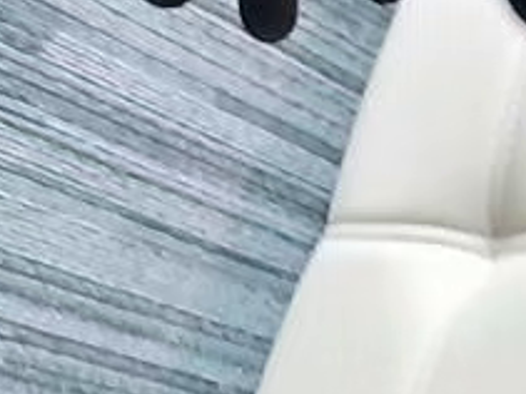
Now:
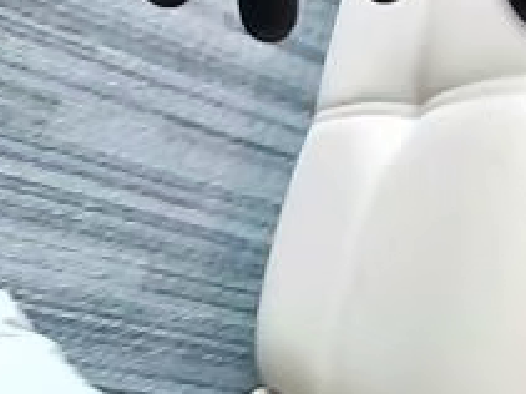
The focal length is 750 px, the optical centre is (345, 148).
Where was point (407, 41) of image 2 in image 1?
[475, 156]
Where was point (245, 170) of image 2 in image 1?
[223, 290]
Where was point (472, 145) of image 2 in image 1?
out of view
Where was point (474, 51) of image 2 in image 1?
out of view
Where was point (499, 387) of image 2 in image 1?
out of view
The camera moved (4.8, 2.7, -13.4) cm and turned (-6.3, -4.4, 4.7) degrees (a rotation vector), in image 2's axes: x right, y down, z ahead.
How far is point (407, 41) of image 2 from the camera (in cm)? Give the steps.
In image 1: (475, 156)
Lens distortion: small
Without the rotation = (475, 156) rotated by (6.3, 4.4, -4.7) degrees = (533, 59)
Shift in x = 533 - 407 = 126 px
Pixels from centre = 533 - 345 = 188 px
Depth = (focal length * move right - pixels from centre * move ahead) / shift = (750 * 4.8 - 188 * (-13.4)) / 126 = (3600 - (-2519.2)) / 126 = 6119.2 / 126 = 48.6 cm
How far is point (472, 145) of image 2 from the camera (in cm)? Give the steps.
In image 1: out of view, so can't triangulate
Estimated depth ≈ 38.1 cm
